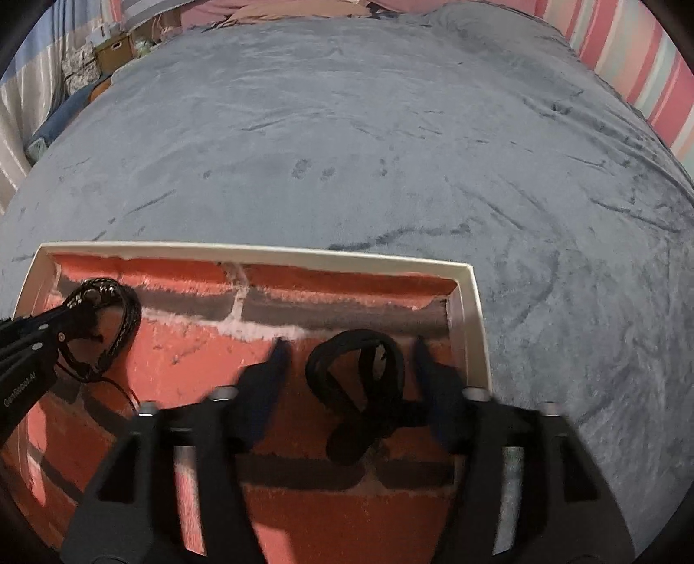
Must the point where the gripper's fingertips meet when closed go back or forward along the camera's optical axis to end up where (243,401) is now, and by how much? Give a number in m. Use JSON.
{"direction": "back", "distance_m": 0.054}

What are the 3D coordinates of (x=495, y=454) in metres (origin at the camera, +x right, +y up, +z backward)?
(0.039, -0.046, -0.050)

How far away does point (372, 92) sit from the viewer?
27.3 cm

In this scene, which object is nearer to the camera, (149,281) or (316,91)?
(149,281)

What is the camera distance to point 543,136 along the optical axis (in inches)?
10.54

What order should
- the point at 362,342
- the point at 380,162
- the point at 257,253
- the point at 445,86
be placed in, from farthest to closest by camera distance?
the point at 445,86
the point at 380,162
the point at 257,253
the point at 362,342

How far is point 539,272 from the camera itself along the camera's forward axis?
0.162 m

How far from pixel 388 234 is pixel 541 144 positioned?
0.293m

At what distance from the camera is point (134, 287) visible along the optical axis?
0.137 metres

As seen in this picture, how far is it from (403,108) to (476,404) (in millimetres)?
299

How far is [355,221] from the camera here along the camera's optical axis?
0.170 meters

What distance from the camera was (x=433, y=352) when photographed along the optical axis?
131mm

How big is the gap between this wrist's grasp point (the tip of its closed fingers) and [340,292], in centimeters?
3.1

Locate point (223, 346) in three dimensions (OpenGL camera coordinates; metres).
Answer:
(-0.065, -0.037, -0.126)

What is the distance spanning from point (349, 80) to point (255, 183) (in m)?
0.234

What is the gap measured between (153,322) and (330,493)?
135mm

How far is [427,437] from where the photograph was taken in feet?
0.359

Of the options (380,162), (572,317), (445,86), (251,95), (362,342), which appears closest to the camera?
(362,342)

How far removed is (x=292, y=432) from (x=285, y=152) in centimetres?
19.9

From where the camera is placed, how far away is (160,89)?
31.7 centimetres

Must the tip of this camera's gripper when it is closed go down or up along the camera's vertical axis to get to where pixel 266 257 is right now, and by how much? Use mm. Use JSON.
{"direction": "up", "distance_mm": 46}

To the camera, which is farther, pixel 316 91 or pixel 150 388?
pixel 316 91

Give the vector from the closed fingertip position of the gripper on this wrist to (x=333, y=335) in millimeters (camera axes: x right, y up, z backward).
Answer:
(-8, 6, -5)

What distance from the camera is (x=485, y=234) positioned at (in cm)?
17.6

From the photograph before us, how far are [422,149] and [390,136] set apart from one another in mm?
32

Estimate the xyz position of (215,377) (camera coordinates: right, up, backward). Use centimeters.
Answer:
(-6.7, -5.1, -11.8)
